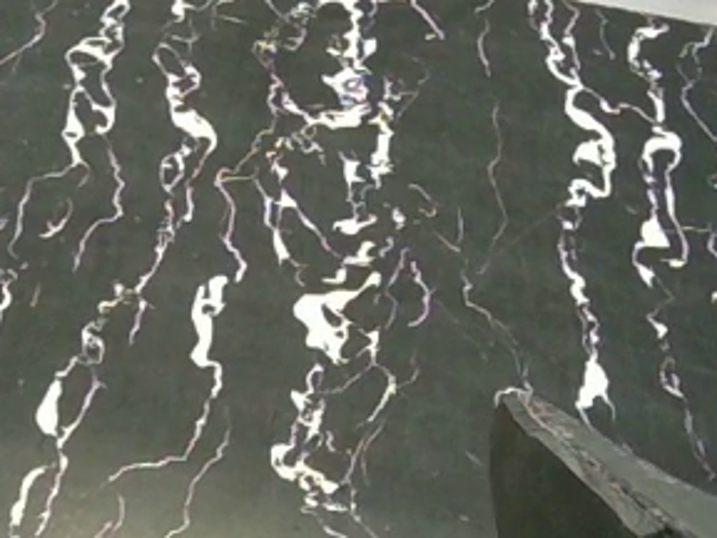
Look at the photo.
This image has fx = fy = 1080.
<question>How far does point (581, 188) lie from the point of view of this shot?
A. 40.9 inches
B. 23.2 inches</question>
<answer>B. 23.2 inches</answer>
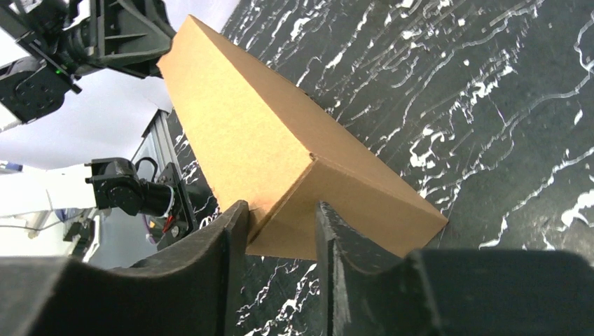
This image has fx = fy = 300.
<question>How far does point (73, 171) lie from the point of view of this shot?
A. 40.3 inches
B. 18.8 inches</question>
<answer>B. 18.8 inches</answer>
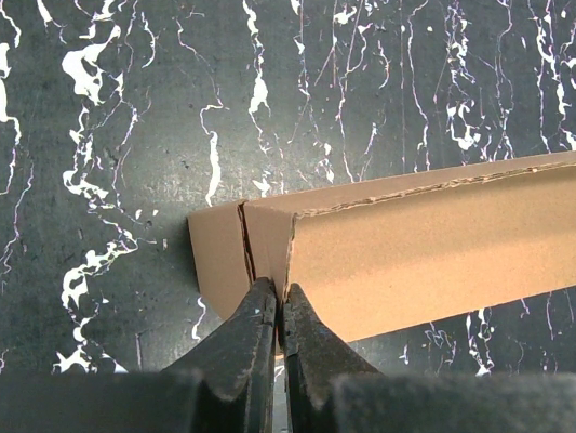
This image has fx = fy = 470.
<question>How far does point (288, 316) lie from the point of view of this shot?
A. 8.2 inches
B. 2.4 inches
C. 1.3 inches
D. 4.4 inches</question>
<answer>D. 4.4 inches</answer>
